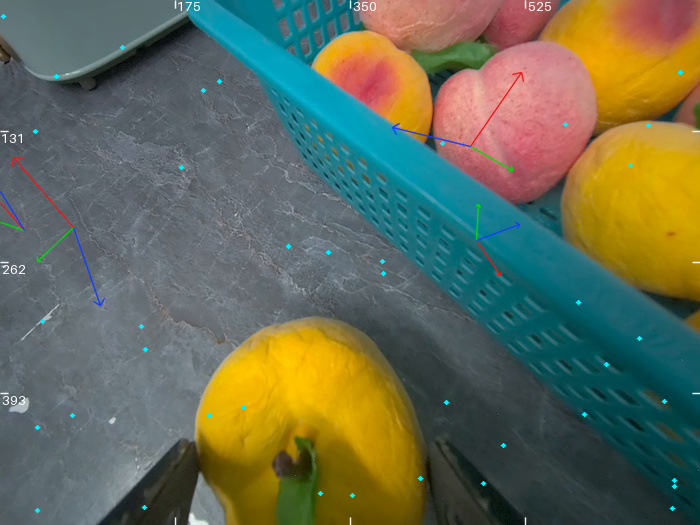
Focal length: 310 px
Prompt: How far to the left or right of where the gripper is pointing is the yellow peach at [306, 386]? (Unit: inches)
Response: 0.1 inches left.

